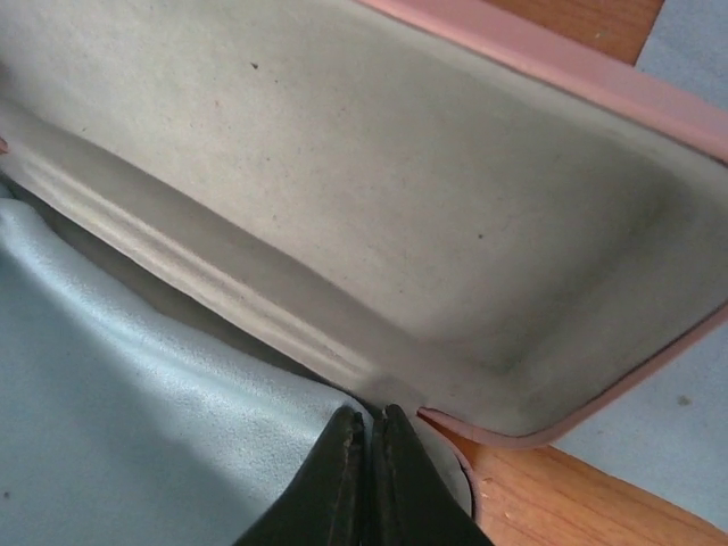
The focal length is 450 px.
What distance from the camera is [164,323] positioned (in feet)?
0.355

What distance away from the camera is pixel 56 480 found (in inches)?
4.08

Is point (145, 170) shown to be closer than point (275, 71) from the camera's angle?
No

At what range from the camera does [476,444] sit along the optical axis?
10.1 centimetres

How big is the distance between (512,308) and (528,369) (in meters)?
0.014

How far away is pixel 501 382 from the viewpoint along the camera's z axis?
9.2 centimetres

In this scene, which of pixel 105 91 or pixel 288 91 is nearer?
pixel 288 91

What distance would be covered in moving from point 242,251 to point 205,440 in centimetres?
4.7

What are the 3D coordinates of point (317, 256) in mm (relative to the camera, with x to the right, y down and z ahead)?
(-10, -3, 99)

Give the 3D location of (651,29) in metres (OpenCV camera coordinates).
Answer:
(0.055, -0.046, 0.083)

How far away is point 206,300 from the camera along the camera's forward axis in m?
0.102

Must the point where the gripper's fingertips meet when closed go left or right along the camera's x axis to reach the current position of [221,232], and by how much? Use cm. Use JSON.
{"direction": "left", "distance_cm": 3.5}

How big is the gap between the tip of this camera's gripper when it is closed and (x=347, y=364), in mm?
13

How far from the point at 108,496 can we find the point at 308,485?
72mm

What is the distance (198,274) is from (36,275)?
0.045 meters

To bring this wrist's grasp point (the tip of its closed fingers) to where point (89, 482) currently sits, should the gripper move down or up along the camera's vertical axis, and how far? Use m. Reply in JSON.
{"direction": "down", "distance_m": 0.018}

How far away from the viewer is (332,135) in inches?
3.29

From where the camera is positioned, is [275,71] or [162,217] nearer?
[275,71]

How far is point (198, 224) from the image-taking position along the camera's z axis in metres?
0.104

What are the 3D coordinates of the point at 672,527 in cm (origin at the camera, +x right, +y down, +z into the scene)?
(6.6, 5.4, 9.4)

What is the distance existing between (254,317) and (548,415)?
0.066 meters

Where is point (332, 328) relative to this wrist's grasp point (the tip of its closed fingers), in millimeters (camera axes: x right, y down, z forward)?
(-8, -20, 2)

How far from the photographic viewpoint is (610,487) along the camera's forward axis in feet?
0.314

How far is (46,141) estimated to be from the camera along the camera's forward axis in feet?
0.362
